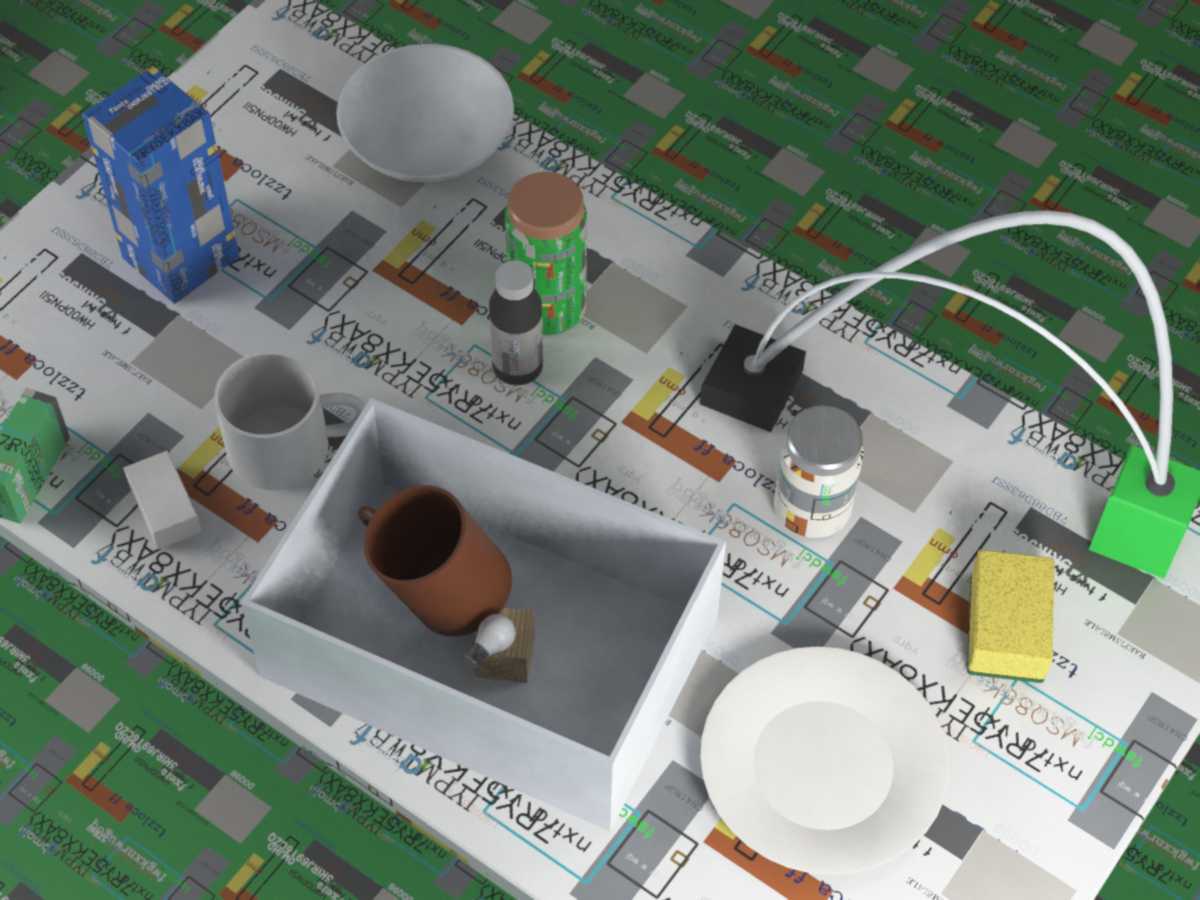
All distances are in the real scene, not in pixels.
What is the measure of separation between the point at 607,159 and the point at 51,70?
0.825 m

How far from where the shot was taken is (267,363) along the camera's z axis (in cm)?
180.5

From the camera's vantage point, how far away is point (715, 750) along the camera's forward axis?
1681 mm

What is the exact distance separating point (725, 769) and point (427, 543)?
289mm

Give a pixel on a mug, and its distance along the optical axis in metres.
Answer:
(273, 409), 1.855 metres

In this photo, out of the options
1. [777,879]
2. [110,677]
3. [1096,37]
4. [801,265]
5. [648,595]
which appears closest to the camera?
[777,879]

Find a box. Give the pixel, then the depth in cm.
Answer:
[163, 183], 179.8 cm

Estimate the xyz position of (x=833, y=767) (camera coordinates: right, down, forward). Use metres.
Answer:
(0.177, 0.241, 1.686)

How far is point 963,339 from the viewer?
9.814 feet

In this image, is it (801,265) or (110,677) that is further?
(801,265)

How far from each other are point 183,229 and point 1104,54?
1.829 meters

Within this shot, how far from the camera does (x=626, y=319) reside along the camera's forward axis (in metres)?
1.914

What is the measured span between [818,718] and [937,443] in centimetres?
27.8

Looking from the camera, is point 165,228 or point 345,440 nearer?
point 345,440

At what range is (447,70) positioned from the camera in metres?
2.032

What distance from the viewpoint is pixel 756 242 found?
3077mm

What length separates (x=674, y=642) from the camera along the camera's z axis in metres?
1.611

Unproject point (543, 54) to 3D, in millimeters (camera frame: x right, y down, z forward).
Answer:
(-83, -580, 3260)

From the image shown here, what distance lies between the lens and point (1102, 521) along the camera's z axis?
175.4 centimetres
